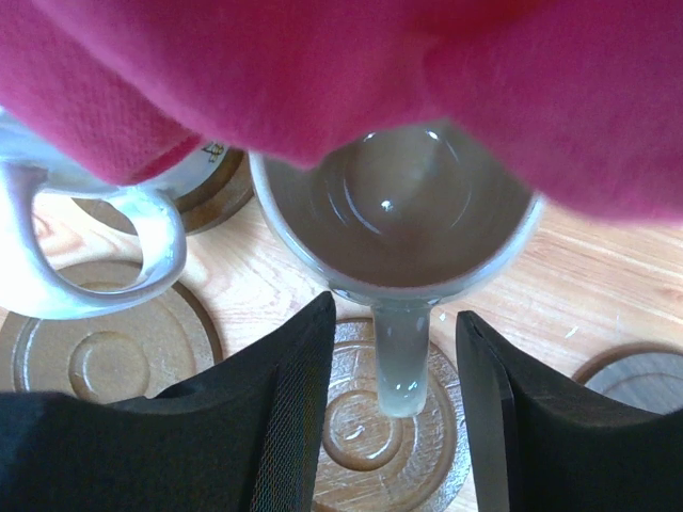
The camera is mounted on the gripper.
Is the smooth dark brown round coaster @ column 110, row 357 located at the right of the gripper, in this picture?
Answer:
no
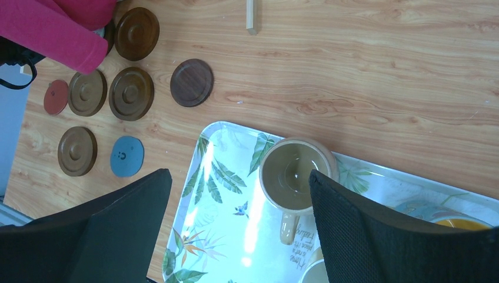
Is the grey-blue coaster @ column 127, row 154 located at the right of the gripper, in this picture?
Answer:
no
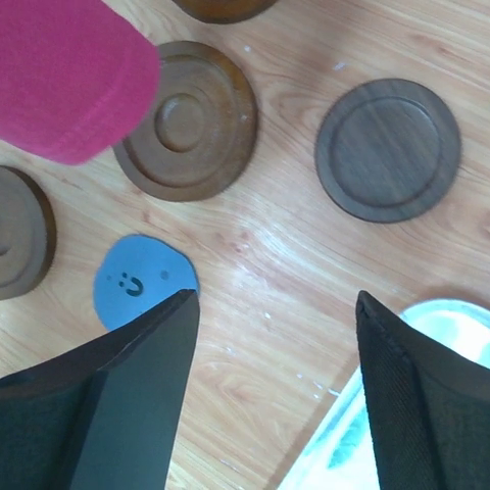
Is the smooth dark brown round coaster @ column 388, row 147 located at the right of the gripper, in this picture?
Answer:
yes
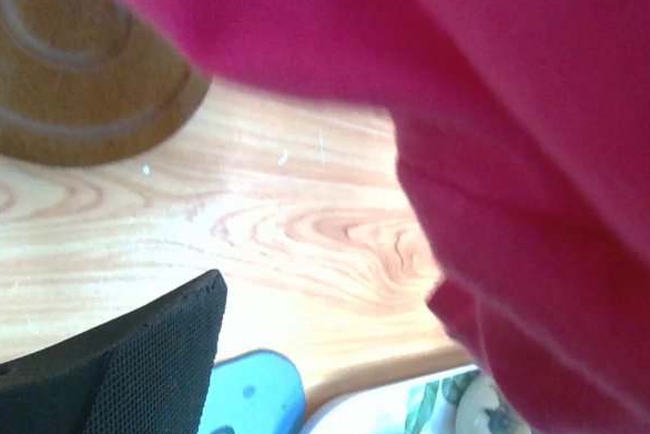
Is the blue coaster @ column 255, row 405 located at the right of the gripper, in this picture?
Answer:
no
